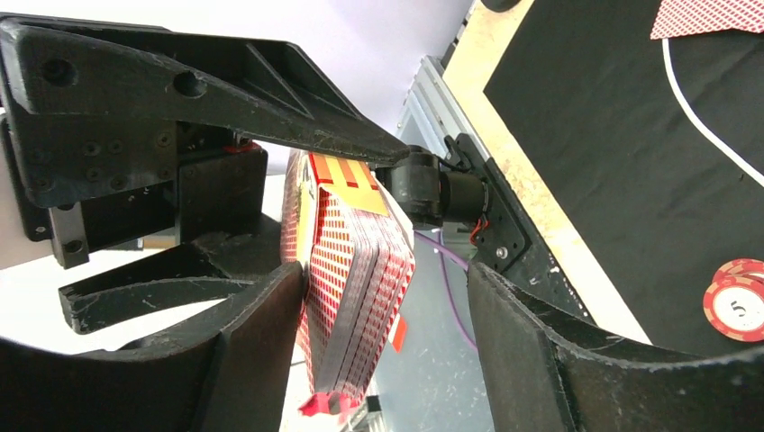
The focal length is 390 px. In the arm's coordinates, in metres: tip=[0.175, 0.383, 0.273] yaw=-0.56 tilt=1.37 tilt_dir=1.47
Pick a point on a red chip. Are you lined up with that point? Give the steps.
Red chip: at (733, 299)
Going straight down, the gripper lands at: (733, 303)
Offset right in the image ≈ 0.001 m
Offset up in the image ≈ 0.003 m
Image right, in the arm's axes = (cos(yaw), sin(yaw)) = (cos(-0.56), sin(-0.56)) = (0.847, -0.531)
Image up, in the arm's axes = (-sin(yaw), cos(yaw)) = (0.531, 0.847)
Move = offset right × image right + offset up × image up = 0.001 × (0.847, -0.531) + 0.003 × (0.531, 0.847) = (0.002, 0.002) m
New position = tip + move = (0.175, 0.383) + (0.002, 0.002) = (0.177, 0.385) m
Length of the move = √(0.002² + 0.002²) = 0.003 m
Lined up (within 0.02 m)? 0.003 < 0.02, so yes
